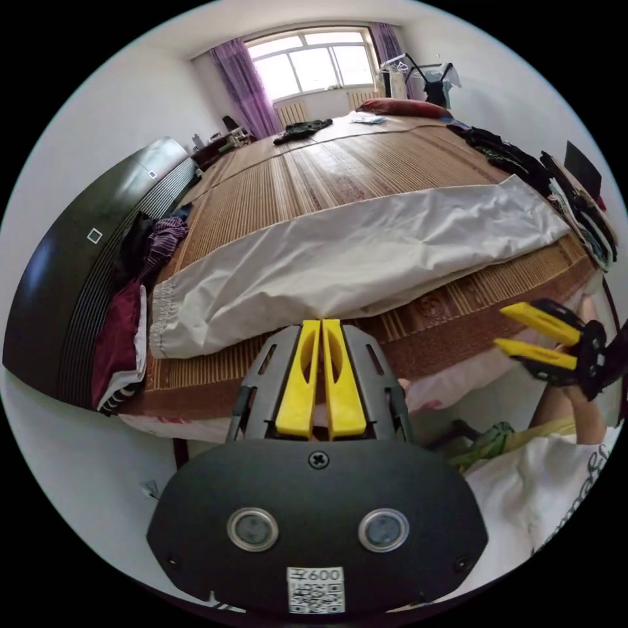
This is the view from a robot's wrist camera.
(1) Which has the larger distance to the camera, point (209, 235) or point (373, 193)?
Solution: point (209, 235)
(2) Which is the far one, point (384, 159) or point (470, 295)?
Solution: point (384, 159)
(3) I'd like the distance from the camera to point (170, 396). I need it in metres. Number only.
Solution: 0.392
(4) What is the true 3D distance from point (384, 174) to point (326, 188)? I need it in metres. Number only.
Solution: 0.239
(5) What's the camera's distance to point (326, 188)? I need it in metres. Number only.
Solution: 0.597
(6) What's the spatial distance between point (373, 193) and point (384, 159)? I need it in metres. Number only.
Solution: 0.331
